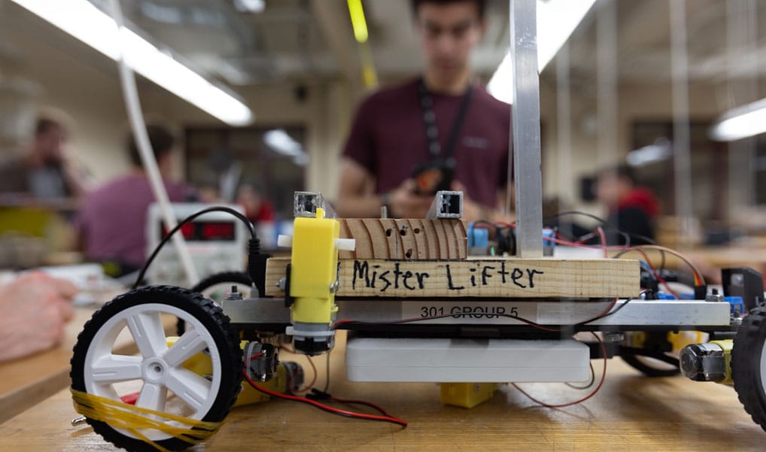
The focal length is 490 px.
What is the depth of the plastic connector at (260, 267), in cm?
48.4
